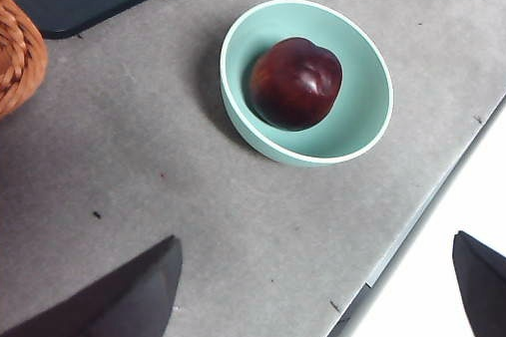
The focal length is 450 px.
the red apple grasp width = 0.057 m
